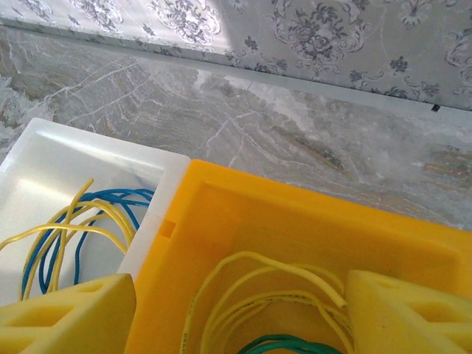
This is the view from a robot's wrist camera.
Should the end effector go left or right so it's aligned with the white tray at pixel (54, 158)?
I'm going with left.
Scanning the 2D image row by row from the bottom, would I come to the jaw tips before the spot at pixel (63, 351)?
No.
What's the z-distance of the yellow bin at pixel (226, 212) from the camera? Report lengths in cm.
It's about 15.4 cm away.
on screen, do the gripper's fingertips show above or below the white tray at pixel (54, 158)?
In the picture, the gripper's fingertips are below the white tray at pixel (54, 158).
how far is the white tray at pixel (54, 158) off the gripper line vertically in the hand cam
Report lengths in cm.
0.6 cm up in the wrist view.
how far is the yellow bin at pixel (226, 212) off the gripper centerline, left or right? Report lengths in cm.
My estimate is 0.6 cm to the left.
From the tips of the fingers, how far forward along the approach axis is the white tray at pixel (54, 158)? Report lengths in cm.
9.9 cm from the fingertips.
